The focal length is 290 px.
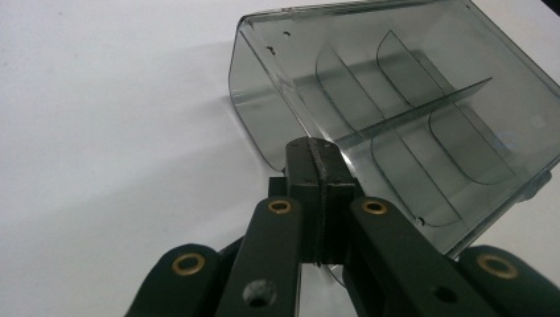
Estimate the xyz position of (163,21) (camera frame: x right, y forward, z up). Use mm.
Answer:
(-70, 171, 82)

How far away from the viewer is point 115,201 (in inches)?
4.59

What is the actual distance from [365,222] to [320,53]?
128 millimetres

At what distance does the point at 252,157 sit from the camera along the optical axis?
14.5cm

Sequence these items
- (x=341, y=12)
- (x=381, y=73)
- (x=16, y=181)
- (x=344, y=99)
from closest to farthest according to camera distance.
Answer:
(x=16, y=181) < (x=341, y=12) < (x=344, y=99) < (x=381, y=73)

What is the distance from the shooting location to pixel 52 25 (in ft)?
0.483

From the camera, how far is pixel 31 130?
12.0cm

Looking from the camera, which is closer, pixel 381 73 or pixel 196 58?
pixel 196 58

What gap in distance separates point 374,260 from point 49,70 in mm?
163

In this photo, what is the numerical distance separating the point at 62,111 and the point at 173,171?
0.057 metres

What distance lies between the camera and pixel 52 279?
3.88 inches

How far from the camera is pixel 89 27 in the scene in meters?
0.154

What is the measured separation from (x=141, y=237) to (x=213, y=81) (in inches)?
3.56

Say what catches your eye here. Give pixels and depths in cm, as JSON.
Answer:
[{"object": "box", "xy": [408, 99], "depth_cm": 19.2}]

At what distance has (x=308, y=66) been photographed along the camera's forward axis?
0.561 feet

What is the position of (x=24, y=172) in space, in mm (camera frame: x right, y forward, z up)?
(-100, 112, -6)

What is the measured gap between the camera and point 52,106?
0.418 ft

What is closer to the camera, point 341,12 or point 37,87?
point 37,87
